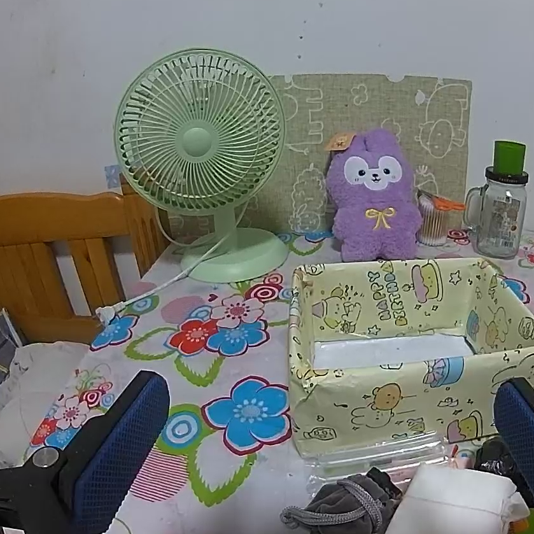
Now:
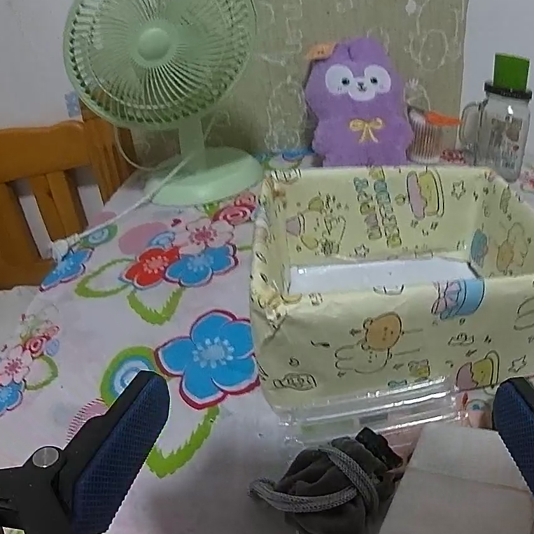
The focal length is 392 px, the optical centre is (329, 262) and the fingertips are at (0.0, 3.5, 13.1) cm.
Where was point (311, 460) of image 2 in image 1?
[332, 490]
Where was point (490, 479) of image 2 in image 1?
[469, 504]
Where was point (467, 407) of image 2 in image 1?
[457, 454]
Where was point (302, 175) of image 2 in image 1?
[326, 269]
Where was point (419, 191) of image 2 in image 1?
[421, 281]
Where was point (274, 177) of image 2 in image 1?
[302, 271]
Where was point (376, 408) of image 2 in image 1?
[382, 454]
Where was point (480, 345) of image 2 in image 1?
[465, 406]
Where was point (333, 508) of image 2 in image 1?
[348, 522]
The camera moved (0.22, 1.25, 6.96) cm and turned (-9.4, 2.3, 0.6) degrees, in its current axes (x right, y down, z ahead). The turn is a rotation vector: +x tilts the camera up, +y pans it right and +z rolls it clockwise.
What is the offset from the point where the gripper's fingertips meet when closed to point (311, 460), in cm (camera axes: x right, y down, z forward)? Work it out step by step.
Match in image 1: (332, 490)
Lens distortion: too large to triangulate
Estimated depth ~ 17.4 cm
Right of the camera ~ -0.9 cm
Down from the camera ~ 9.7 cm
From the fingertips = (right, down, depth) - fingertips = (-0.9, 9.7, 17.4) - (0.0, 3.5, 13.1) = (-0.9, 6.2, 4.3) cm
Between the fingers? no
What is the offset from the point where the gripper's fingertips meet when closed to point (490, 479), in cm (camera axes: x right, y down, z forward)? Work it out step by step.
Match in image 1: (469, 504)
Lens distortion: too large to triangulate
Estimated depth ~ 14.8 cm
Right of the camera ~ 7.3 cm
Down from the camera ~ 9.9 cm
From the fingertips = (right, down, depth) - fingertips = (7.3, 9.9, 14.8) - (0.0, 3.5, 13.1) = (7.3, 6.4, 1.7) cm
Between the fingers? no
